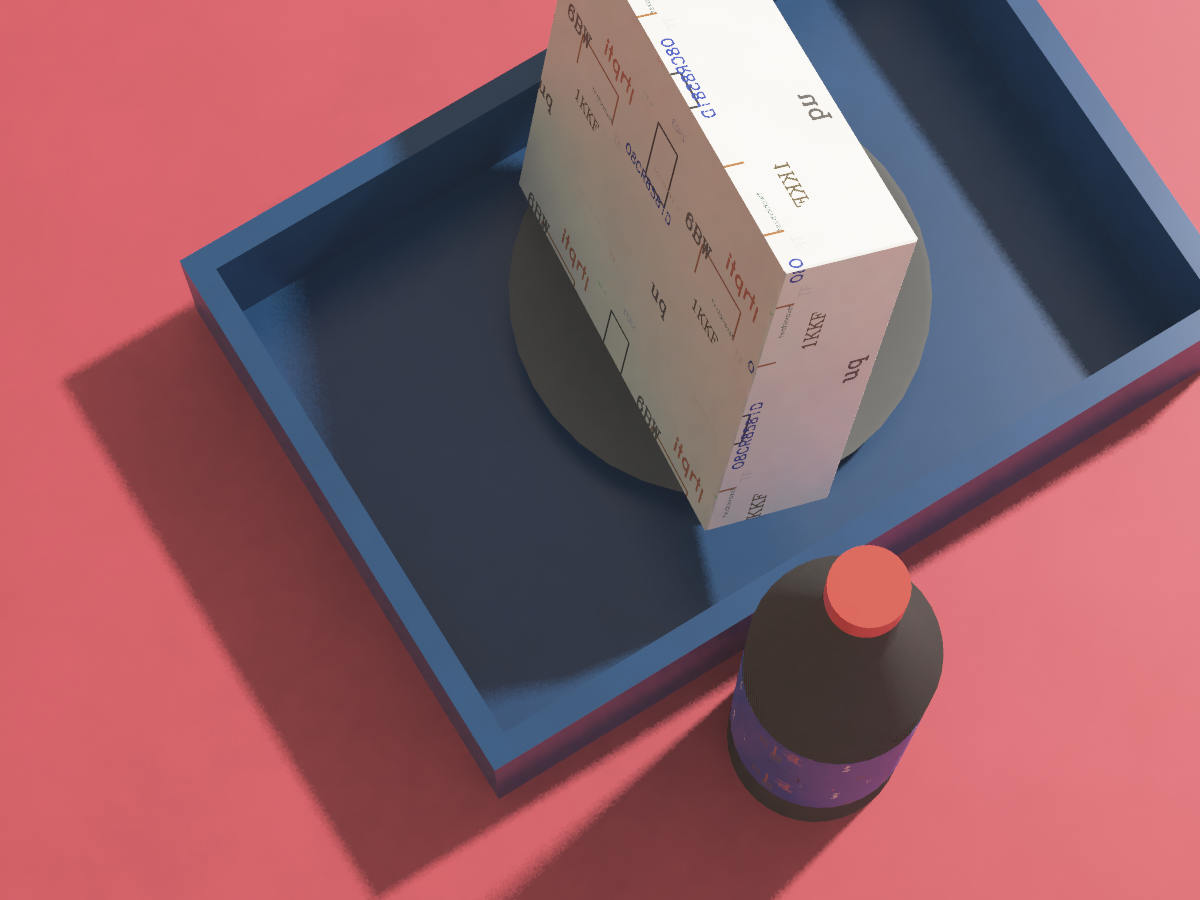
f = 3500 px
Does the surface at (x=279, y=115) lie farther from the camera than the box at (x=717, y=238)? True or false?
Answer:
True.
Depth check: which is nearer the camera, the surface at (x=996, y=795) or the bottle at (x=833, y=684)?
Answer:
The bottle at (x=833, y=684) is in front.
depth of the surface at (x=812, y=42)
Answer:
It's roughly 1.61 m from the lens.
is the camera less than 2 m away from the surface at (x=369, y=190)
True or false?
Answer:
True.
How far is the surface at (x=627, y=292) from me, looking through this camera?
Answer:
Looks like 1.47 m.
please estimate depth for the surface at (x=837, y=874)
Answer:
Roughly 1.51 m from the viewpoint.
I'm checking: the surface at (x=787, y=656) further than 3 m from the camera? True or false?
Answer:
False.
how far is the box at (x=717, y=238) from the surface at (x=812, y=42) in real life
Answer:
Straight line: 0.26 m.
